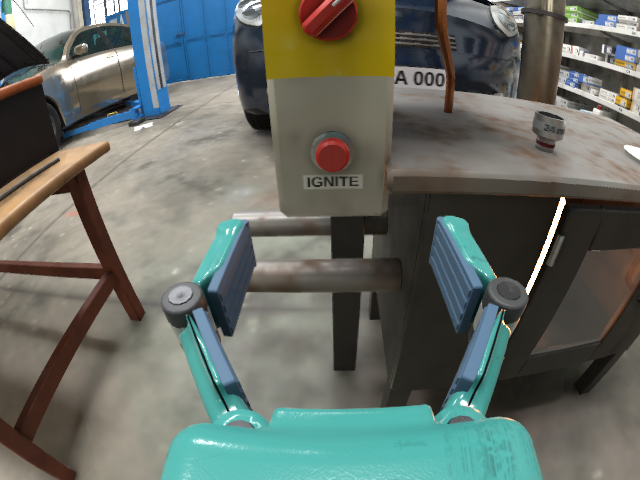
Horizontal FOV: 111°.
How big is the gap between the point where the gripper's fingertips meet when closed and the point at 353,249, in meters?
0.37

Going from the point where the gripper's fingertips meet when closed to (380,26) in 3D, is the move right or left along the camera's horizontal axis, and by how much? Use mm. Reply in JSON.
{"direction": "right", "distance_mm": 30}

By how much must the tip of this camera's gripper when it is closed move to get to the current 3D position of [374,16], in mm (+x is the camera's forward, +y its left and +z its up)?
(43, -26, 150)

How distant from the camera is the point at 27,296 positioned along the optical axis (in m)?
0.89

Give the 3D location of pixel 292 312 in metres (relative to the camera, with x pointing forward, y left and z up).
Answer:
(0.852, 0.072, -0.191)

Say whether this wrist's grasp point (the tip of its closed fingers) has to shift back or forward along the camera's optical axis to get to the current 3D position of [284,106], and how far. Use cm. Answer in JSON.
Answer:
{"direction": "forward", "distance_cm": 8.2}

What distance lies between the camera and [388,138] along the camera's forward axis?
0.23 metres

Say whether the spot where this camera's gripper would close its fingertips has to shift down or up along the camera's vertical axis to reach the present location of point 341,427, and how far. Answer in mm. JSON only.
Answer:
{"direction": "down", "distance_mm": 31}

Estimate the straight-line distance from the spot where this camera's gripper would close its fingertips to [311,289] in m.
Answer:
0.28

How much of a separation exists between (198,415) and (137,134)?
2.81 meters

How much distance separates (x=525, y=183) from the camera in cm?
22.8

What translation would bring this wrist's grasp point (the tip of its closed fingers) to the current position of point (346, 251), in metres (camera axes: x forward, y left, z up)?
(0.367, -0.031, -0.014)

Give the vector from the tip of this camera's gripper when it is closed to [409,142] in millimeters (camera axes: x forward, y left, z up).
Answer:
(147, -71, 93)

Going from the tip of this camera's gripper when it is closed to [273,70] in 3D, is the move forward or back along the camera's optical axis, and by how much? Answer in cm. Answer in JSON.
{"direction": "forward", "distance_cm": 6.7}

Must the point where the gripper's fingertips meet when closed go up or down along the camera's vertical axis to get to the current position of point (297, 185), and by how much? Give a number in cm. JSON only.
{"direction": "up", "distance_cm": 4.7}

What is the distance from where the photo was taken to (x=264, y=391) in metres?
0.66

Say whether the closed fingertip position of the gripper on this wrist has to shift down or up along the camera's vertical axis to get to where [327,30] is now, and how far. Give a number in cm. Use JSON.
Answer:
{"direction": "up", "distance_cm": 13.7}

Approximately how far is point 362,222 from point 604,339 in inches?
18.42

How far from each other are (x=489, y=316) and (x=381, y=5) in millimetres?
196

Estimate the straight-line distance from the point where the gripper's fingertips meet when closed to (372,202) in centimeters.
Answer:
13.4
